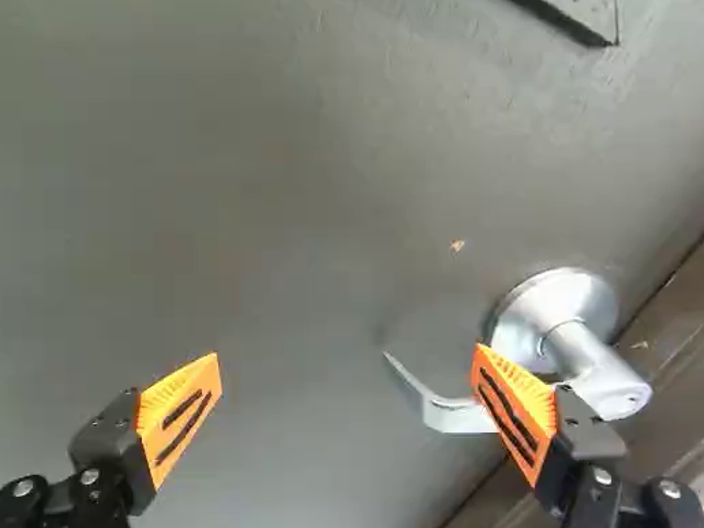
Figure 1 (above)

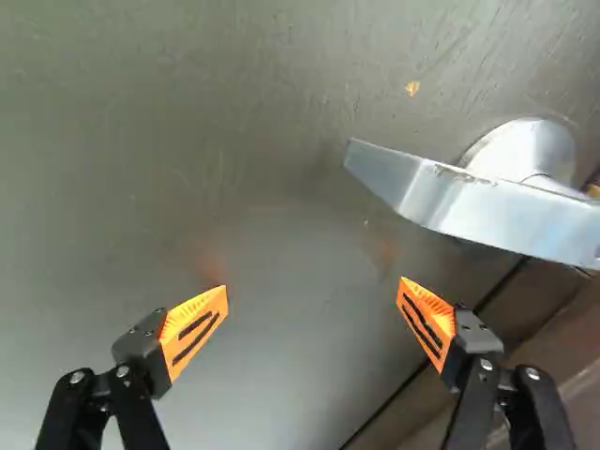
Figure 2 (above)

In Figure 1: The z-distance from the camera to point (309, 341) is 8.4 in.
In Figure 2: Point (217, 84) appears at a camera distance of 4.9 in.
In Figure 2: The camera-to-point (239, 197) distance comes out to 5.9 in.
